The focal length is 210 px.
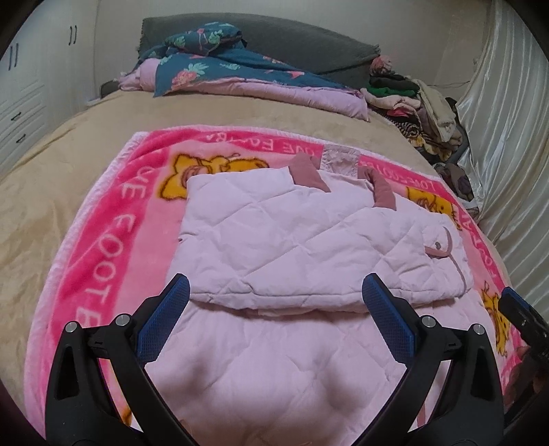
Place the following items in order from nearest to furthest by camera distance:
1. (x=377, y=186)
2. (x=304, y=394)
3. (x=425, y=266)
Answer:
(x=304, y=394) < (x=425, y=266) < (x=377, y=186)

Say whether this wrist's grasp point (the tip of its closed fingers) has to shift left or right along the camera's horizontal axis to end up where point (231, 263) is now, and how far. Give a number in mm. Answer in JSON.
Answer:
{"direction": "left", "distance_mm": 41}

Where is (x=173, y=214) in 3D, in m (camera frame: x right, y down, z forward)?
(-0.157, -0.005, 0.301)

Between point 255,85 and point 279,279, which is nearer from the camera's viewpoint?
point 279,279

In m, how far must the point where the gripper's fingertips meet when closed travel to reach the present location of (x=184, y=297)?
0.057

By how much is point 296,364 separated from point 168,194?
0.318m

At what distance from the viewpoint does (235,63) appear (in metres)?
1.001

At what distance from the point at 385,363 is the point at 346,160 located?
1.296 feet

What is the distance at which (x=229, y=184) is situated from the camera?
27.1 cm

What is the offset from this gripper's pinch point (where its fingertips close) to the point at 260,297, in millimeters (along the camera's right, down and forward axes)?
(-13, 37, 50)

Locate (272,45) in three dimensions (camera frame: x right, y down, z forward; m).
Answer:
(-0.014, -1.433, 1.319)

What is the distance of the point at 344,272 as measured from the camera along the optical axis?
0.200m

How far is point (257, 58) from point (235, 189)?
120.5cm

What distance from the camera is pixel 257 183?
11.05 inches

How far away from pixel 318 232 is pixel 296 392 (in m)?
0.174

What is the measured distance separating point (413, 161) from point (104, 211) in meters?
1.069

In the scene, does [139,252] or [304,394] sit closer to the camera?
[304,394]

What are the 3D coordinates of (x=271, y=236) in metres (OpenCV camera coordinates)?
(-0.004, 0.020, 0.221)

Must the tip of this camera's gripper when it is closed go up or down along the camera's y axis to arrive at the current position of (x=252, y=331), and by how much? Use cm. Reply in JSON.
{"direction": "down", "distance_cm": 7.7}

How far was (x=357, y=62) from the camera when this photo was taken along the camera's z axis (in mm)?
1414

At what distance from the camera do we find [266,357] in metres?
0.169

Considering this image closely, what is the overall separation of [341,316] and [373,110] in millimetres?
1786

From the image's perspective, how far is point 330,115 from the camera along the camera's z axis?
3.175 feet

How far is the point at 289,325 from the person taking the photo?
0.197 meters

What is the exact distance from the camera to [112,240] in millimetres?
238

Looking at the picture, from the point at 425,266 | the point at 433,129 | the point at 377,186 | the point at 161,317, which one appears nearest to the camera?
the point at 161,317

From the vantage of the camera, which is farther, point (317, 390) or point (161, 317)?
point (317, 390)
